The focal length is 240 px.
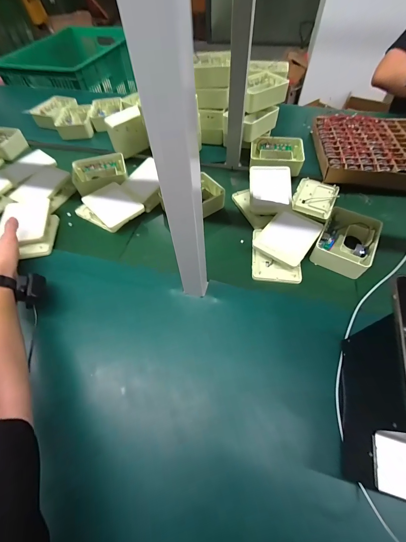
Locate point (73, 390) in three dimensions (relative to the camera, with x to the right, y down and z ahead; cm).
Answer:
(-21.3, 19.6, 38.6)

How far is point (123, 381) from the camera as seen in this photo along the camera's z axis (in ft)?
1.285

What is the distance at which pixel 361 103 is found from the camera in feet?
5.709

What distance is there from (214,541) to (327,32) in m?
2.521

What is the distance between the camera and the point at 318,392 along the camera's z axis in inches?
14.54

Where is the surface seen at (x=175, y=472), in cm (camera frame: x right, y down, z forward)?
(-4.1, 29.9, 35.1)

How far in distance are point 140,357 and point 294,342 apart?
0.273 meters

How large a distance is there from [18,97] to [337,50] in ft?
6.670

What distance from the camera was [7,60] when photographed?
105.2 centimetres

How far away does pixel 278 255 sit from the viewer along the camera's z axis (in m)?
0.469

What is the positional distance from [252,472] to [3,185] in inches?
32.90

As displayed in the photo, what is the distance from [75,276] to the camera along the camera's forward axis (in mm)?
510

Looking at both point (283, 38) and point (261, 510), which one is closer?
point (261, 510)

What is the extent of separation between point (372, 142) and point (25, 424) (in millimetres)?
932

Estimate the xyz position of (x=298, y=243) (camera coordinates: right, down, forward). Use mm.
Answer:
(195, -57, 481)

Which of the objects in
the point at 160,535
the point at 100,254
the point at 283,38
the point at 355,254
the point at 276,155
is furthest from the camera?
the point at 283,38

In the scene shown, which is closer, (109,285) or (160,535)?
(160,535)

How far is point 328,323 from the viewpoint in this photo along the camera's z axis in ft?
1.428

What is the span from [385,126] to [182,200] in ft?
2.592

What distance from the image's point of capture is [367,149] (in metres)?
0.635

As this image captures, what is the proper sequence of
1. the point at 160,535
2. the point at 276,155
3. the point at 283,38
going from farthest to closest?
the point at 283,38 > the point at 276,155 > the point at 160,535

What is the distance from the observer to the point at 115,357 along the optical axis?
0.414 metres

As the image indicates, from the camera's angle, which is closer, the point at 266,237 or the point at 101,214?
the point at 266,237
